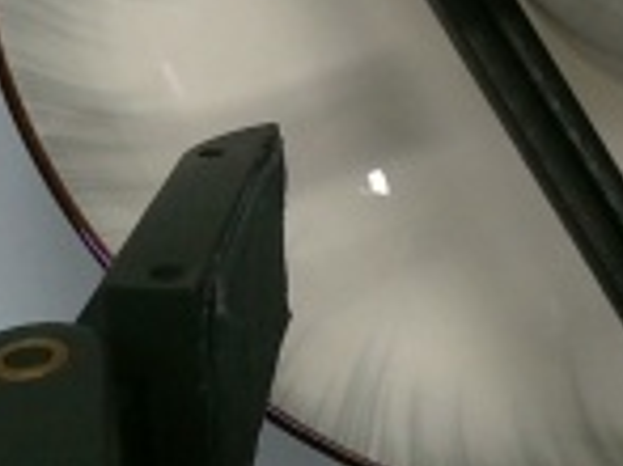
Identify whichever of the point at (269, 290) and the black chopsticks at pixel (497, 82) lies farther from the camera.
The black chopsticks at pixel (497, 82).
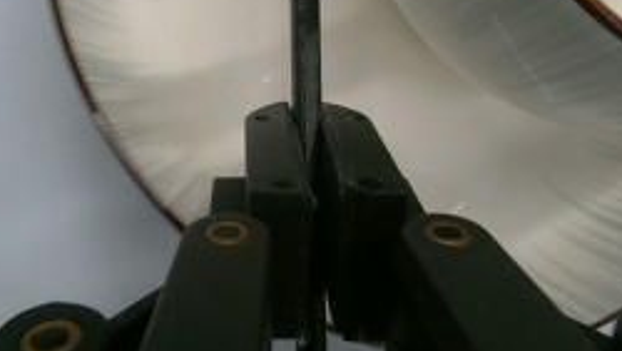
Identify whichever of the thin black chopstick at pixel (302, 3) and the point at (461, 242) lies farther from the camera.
The thin black chopstick at pixel (302, 3).
